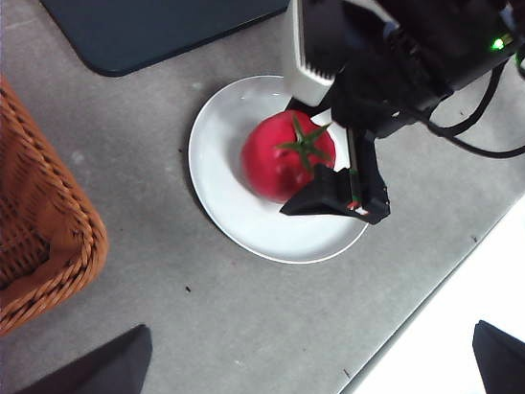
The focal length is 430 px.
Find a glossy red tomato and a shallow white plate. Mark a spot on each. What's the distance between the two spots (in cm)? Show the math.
Glossy red tomato: pixel (283, 157), depth ≈ 36.0 cm
Shallow white plate: pixel (231, 210), depth ≈ 38.8 cm
Gap across the image ≈ 6.4 cm
Depth gap = 38.8 − 36.0 = 2.8 cm
Straight-line distance = √(gap across the image² + depth gap²) = √(6.4² + 2.8²) = 7.0 cm
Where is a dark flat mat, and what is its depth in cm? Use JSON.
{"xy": [162, 28], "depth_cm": 40.8}
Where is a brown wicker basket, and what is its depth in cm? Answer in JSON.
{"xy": [39, 220], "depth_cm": 31.1}
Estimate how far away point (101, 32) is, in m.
0.382
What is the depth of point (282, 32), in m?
0.469
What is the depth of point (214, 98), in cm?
39.8
